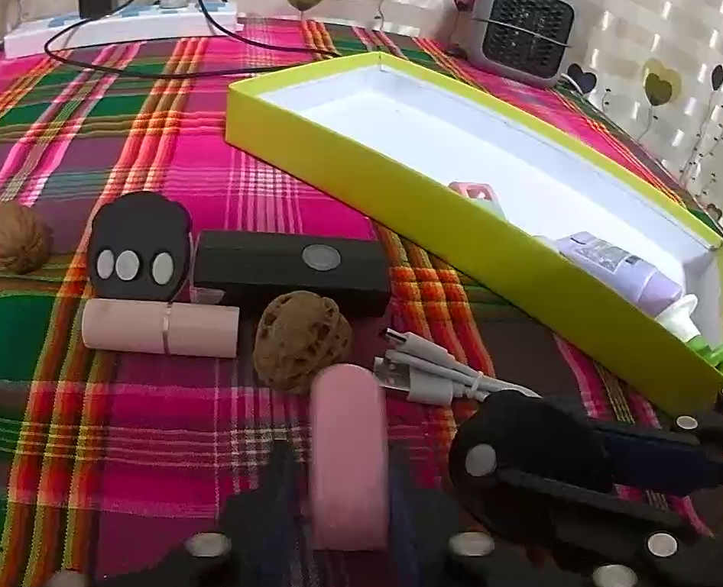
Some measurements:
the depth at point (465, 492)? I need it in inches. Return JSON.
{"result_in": 4.6}
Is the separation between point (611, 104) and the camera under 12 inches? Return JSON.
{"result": false}
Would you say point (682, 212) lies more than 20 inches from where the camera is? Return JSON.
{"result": false}
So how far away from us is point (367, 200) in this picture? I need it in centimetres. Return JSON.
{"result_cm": 21.2}
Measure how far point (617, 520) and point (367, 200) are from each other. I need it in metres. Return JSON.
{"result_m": 0.166}
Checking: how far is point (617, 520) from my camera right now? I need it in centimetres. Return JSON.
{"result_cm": 8.5}
